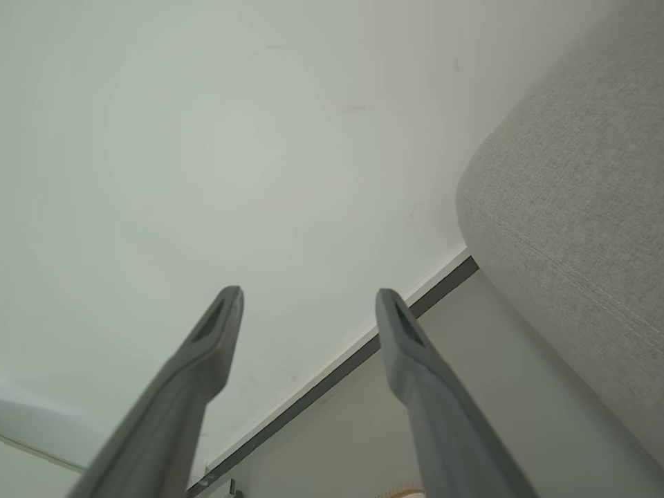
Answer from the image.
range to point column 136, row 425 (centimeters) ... 5.8
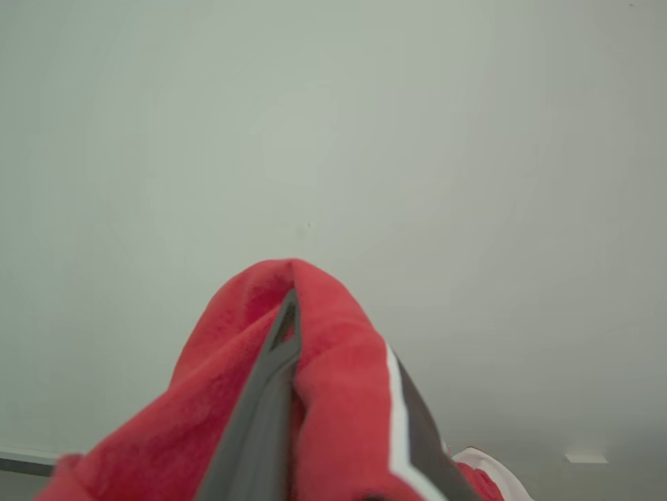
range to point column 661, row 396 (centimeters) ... 58.4
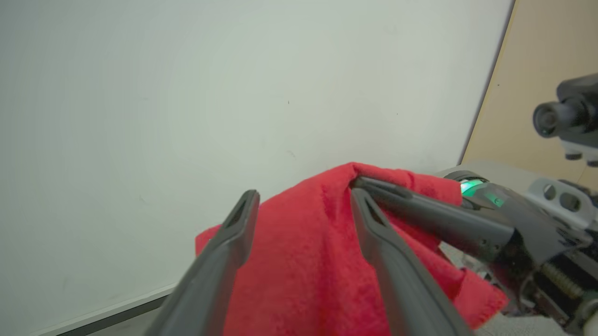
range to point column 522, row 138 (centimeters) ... 125.9
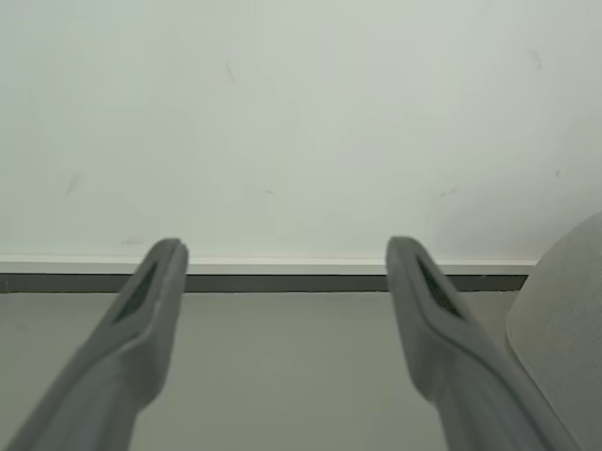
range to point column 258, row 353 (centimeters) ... 75.9
